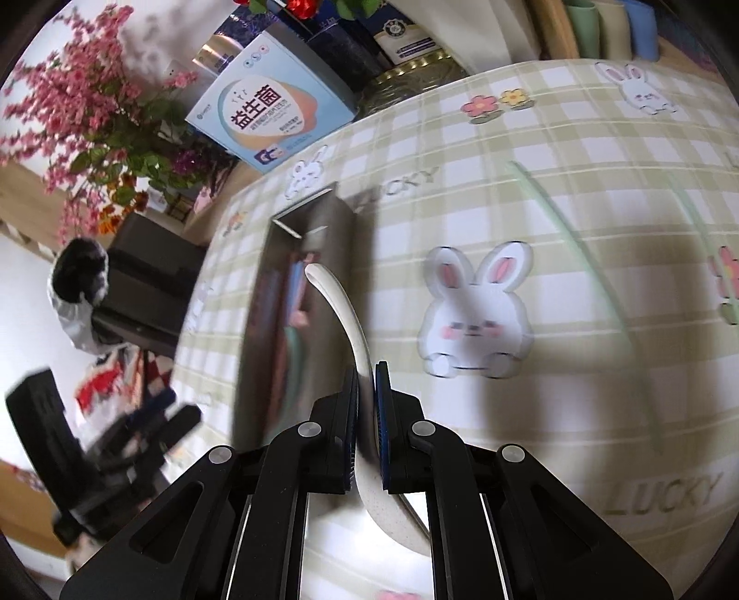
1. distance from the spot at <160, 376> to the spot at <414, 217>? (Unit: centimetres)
The spot at <160, 376> and the spot at <414, 217> sit about 183.3 cm from each other.
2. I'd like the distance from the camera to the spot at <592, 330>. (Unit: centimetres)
From the lens, the spot at <592, 330> is about 12.3 cm away.
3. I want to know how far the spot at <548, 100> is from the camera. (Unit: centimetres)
The distance from the camera to the spot at <548, 100> comes out to 18.2 cm.
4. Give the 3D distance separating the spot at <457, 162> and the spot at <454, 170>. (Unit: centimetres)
The distance from the spot at <457, 162> to the spot at <454, 170> is 1.1 cm.
